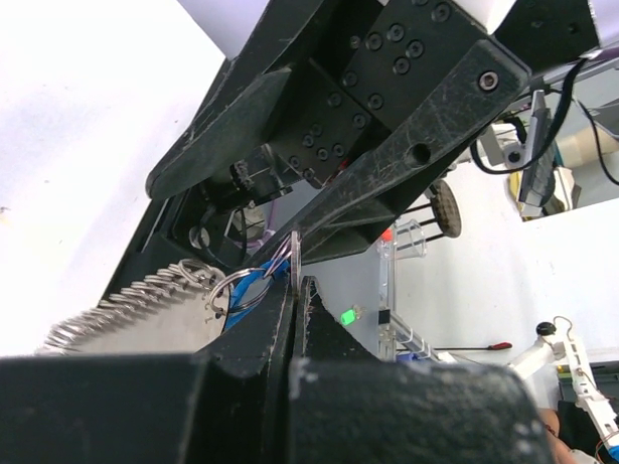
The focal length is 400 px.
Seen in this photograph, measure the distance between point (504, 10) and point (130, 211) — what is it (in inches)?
15.41

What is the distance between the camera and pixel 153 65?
0.513 meters

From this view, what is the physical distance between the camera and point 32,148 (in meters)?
0.363

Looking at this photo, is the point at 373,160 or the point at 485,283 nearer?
the point at 373,160

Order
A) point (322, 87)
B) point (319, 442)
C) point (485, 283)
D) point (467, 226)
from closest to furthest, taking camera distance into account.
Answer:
1. point (319, 442)
2. point (322, 87)
3. point (485, 283)
4. point (467, 226)

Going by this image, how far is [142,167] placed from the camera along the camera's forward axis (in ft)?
1.495

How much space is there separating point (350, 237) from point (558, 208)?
2.687 m

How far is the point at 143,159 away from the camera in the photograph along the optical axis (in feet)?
1.510

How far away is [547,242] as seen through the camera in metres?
2.284

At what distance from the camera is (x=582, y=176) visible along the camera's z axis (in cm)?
261.0

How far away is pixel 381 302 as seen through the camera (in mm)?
854

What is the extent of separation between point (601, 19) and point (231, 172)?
0.576m

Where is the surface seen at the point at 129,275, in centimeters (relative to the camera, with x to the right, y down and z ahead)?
(-18.7, 4.5, 41.0)

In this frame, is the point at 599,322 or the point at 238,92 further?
the point at 599,322

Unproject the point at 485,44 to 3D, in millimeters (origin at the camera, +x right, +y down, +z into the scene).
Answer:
(59, -63, 132)

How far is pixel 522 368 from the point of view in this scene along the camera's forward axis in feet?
2.840

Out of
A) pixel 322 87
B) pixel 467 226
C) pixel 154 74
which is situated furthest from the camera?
pixel 467 226

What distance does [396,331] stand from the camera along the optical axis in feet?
2.747

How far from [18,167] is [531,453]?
428mm

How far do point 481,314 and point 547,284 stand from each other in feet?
1.265

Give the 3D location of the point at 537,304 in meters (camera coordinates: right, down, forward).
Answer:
(1.242, 0.394, 2.122)

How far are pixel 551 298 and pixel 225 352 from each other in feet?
7.988

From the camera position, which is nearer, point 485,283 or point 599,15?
point 599,15
